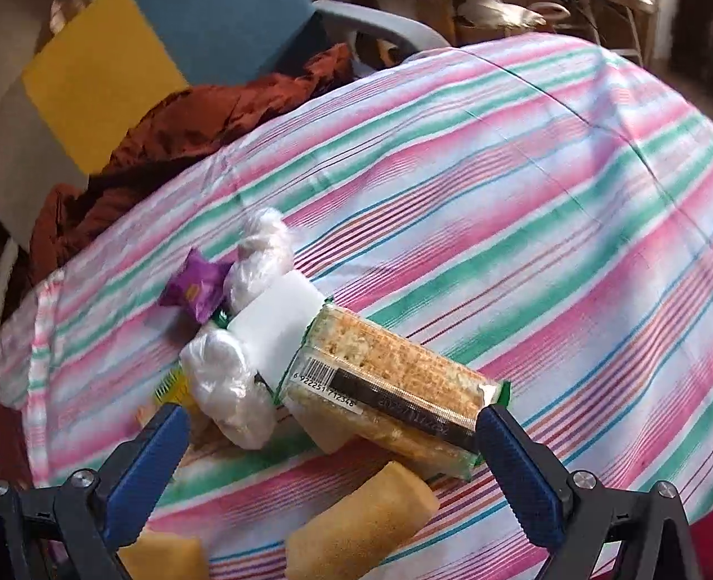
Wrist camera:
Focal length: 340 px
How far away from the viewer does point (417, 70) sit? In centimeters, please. 34.8
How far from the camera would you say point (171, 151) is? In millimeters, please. 425
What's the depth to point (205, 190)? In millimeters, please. 329
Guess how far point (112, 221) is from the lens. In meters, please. 0.433
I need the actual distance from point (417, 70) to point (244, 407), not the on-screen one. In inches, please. 15.6
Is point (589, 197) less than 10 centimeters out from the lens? No
